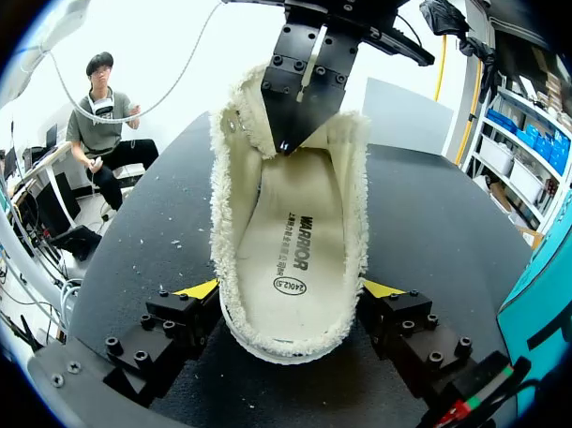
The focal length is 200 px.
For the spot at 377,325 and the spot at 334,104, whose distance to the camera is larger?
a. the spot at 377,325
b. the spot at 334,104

b

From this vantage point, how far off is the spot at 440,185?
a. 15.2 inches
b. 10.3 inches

b

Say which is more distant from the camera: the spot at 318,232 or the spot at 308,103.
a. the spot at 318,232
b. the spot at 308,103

a

